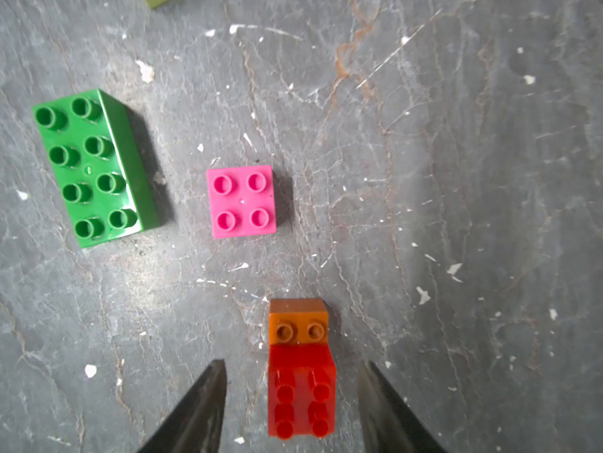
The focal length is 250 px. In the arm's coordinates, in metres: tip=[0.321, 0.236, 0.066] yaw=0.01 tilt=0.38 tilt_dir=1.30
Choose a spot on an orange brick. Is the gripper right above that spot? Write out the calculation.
Orange brick: at (297, 316)
Going straight down, the gripper lands at: (289, 325)
Offset right in the image: about 0.005 m
Offset up in the image: about 0.003 m
Image right, in the arm's axes = (cos(yaw), sin(yaw)) = (cos(0.01), sin(0.01)) = (1.000, 0.010)
Image up, in the arm's axes = (-sin(yaw), cos(yaw)) = (-0.010, 1.000)
Move = offset right * image right + offset up * image up = 0.005 * (1.000, 0.010) + 0.003 * (-0.010, 1.000) = (0.005, 0.003) m
Goal = tip + move = (0.321, 0.236) + (0.005, 0.003) = (0.326, 0.239) m
Length of the move = sqrt(0.005^2 + 0.003^2) = 0.006 m
Lined up (within 0.02 m)? 0.006 < 0.02, so yes
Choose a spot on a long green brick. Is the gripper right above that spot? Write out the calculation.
Long green brick: at (83, 126)
Going straight down, the gripper lands at: (289, 325)
Offset right in the image: about -0.095 m
Offset up in the image: about 0.091 m
Image right, in the arm's axes = (cos(yaw), sin(yaw)) = (cos(0.01), sin(0.01)) = (1.000, 0.010)
Image up, in the arm's axes = (-sin(yaw), cos(yaw)) = (-0.010, 1.000)
Move = offset right * image right + offset up * image up = -0.095 * (1.000, 0.010) + 0.091 * (-0.010, 1.000) = (-0.096, 0.090) m
Goal = tip + move = (0.321, 0.236) + (-0.096, 0.090) = (0.225, 0.326) m
Length of the move = sqrt((-0.096)^2 + 0.090^2) = 0.132 m
Lined up (within 0.02 m)? 0.132 >= 0.02, so no
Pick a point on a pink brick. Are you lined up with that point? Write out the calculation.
Pink brick: at (242, 186)
Going straight down, the gripper lands at: (289, 325)
Offset right in the image: about -0.023 m
Offset up in the image: about 0.066 m
Image right, in the arm's axes = (cos(yaw), sin(yaw)) = (cos(0.01), sin(0.01)) = (1.000, 0.010)
Image up, in the arm's axes = (-sin(yaw), cos(yaw)) = (-0.010, 1.000)
Move = offset right * image right + offset up * image up = -0.023 * (1.000, 0.010) + 0.066 * (-0.010, 1.000) = (-0.024, 0.066) m
Goal = tip + move = (0.321, 0.236) + (-0.024, 0.066) = (0.297, 0.302) m
Length of the move = sqrt((-0.024)^2 + 0.066^2) = 0.070 m
Lined up (within 0.02 m)? 0.070 >= 0.02, so no
